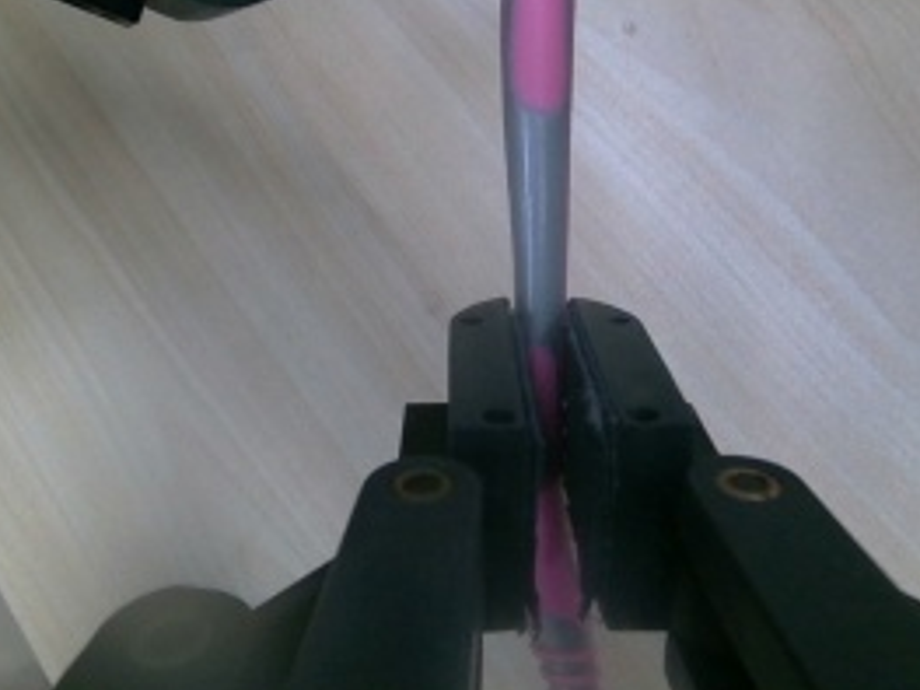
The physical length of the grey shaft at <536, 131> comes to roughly 2.7cm.
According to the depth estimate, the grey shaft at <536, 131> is 8.3cm from the camera.
